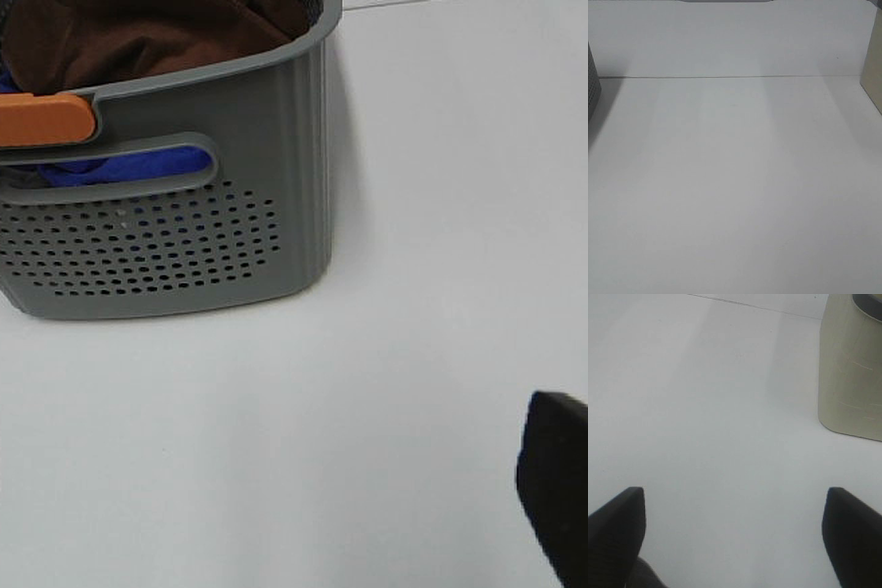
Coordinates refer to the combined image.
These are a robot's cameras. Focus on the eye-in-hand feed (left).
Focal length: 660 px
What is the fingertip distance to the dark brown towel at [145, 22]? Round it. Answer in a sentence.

From the end effector fingertips to the dark brown towel at [145, 22] it is 43 centimeters.

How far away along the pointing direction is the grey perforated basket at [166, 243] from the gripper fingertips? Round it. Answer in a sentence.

The axial distance from the jaws to the grey perforated basket at [166, 243] is 27 centimeters.

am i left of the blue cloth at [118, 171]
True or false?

false

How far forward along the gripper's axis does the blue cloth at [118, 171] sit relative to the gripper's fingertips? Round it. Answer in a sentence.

Projected onto the approach axis, the distance from the fingertips to the blue cloth at [118, 171] comes to 25 centimeters.

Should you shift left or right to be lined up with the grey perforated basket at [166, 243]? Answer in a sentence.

To grasp the grey perforated basket at [166, 243], the jaws have to slide left.

